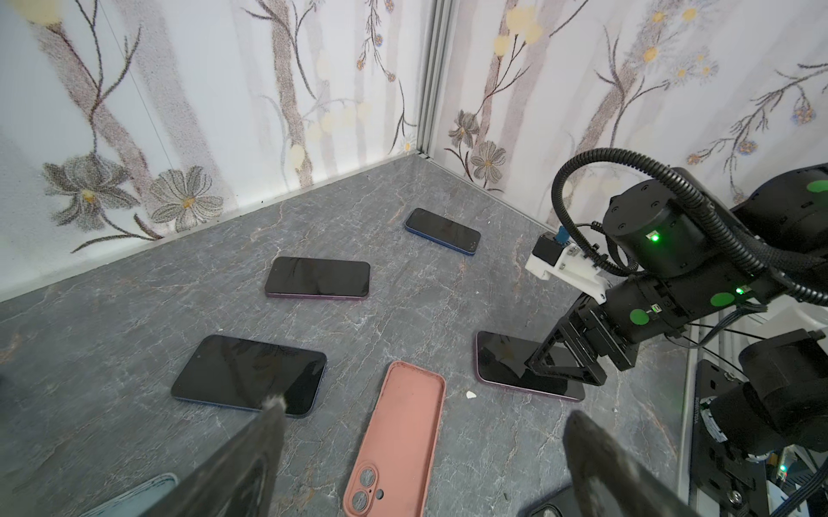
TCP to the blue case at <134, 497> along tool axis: 0.076 m
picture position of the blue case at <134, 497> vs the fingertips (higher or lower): lower
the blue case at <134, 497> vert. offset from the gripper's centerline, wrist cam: 0.196 m down
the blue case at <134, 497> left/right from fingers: 0.246 m to the left
